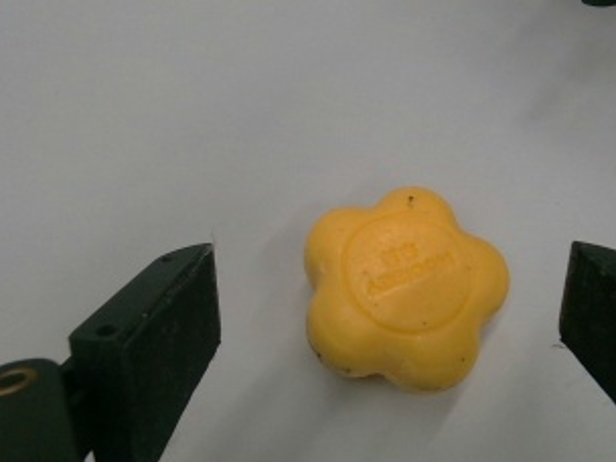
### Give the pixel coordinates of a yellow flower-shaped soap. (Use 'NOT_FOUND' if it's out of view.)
[406, 288]

